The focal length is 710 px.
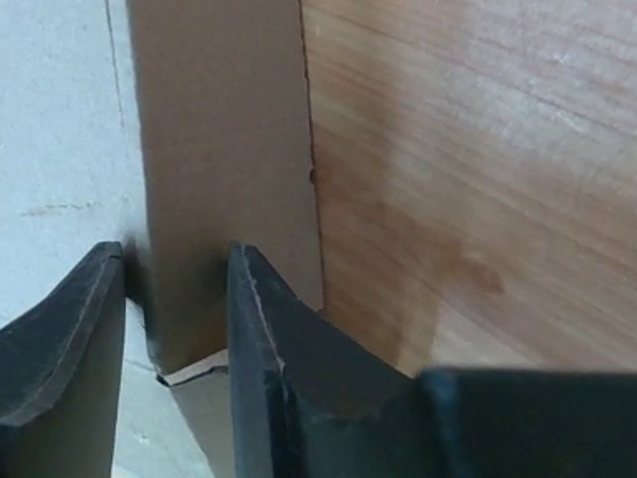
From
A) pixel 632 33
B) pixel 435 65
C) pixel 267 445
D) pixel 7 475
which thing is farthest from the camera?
pixel 435 65

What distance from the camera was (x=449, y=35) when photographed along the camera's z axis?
14.1 cm

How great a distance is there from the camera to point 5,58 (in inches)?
6.18

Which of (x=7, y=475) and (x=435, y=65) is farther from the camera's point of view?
(x=435, y=65)

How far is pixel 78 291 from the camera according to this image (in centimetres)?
10.8

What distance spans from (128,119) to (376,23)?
5.6cm

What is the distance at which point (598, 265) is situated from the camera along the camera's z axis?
13.4 cm

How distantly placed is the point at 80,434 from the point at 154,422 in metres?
0.073

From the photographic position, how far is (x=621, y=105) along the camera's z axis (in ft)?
0.410

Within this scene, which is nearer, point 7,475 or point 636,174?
point 7,475

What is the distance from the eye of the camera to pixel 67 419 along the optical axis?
75mm

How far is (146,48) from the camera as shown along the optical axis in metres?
0.128

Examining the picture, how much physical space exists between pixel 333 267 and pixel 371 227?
0.052ft

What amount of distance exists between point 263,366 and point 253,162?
75 mm

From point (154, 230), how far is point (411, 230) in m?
0.055

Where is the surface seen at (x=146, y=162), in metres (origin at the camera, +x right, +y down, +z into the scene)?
(-0.032, -0.014, 0.131)

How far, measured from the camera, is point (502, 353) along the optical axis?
15.1cm

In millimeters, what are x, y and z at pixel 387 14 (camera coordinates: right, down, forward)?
(14, -46, 148)

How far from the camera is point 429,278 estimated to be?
0.157m

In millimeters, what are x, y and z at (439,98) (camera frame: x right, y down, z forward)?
(23, -28, 146)

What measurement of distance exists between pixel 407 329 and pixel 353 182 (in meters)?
0.034

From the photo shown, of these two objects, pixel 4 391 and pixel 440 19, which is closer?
pixel 4 391

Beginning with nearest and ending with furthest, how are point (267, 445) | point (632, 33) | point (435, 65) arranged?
point (267, 445) < point (632, 33) < point (435, 65)
